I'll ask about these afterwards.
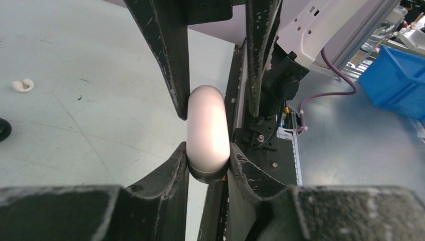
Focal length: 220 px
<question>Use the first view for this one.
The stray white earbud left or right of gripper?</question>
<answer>left</answer>
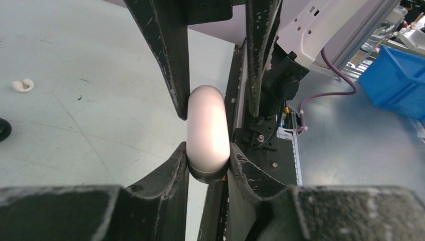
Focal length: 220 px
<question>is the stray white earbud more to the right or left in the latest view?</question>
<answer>left</answer>
